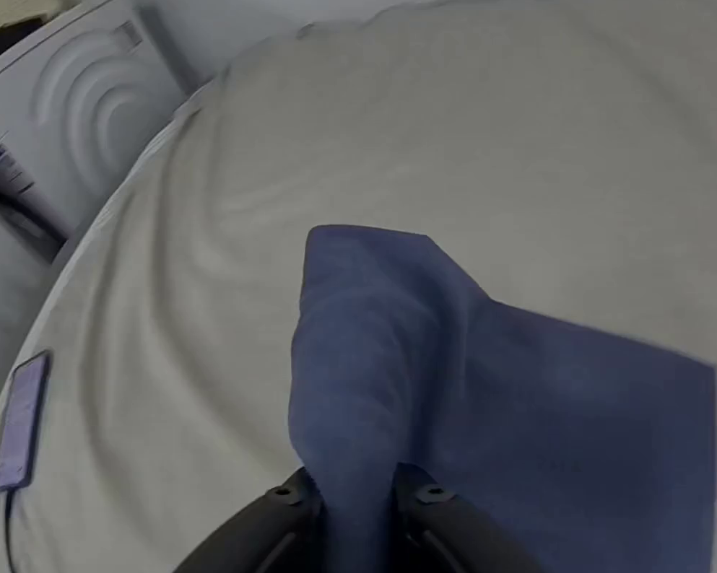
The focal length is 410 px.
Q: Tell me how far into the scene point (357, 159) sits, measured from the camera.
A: Its depth is about 41.5 cm.
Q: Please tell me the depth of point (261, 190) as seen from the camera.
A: I'd say 44.0 cm.
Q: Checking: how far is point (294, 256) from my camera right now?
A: Approximately 35.2 cm.
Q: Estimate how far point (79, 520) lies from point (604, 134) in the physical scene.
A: The distance is about 58.0 cm.
